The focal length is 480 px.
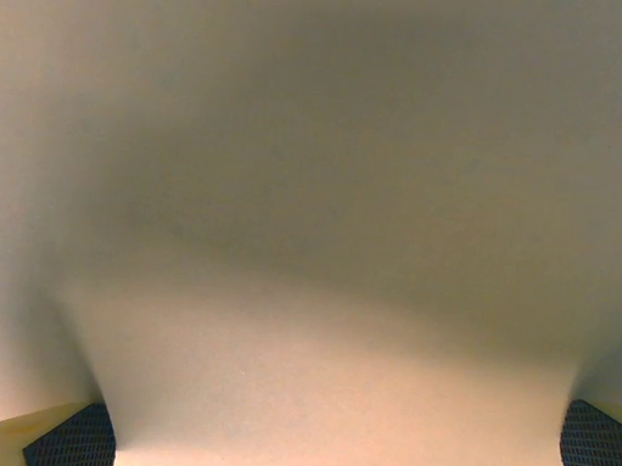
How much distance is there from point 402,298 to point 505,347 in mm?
23

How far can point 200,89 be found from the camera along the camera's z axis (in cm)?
7.0

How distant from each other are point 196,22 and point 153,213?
1.16 inches

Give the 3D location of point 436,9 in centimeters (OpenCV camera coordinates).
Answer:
(1.7, -3.1, 6.5)

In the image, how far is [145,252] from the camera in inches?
3.16

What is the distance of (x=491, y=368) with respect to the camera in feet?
0.288

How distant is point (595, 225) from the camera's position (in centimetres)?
7.7

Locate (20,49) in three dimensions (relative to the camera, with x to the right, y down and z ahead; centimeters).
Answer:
(-4.1, -2.6, 6.9)

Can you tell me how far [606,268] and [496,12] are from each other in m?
0.047

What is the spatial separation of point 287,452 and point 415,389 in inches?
1.17

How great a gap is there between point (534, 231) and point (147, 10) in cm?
6.7

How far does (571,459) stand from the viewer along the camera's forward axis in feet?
0.282

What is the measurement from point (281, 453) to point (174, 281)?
0.142ft

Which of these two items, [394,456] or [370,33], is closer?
[370,33]

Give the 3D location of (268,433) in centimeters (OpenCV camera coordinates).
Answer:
(-0.9, 4.0, 9.5)

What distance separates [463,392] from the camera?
90 millimetres

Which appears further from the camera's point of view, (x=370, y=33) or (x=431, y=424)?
(x=431, y=424)

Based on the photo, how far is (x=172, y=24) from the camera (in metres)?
0.067

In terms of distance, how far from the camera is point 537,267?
0.080 m

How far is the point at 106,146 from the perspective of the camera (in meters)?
0.074

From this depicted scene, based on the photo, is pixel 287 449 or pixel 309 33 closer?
pixel 309 33
